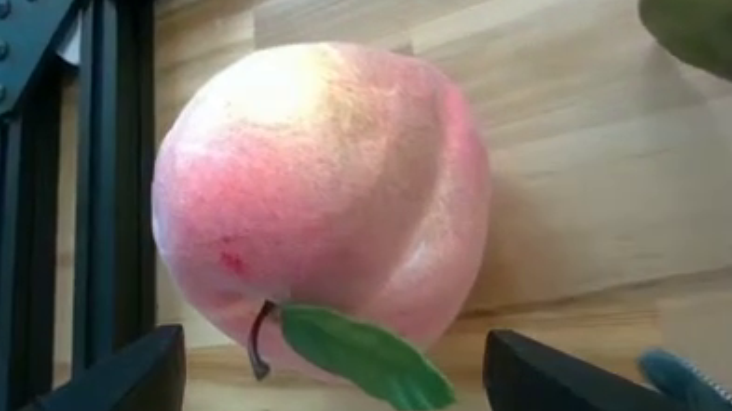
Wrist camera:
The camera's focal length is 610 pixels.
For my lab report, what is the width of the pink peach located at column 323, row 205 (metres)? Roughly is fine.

0.07 metres

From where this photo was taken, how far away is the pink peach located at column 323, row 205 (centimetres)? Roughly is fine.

11 centimetres

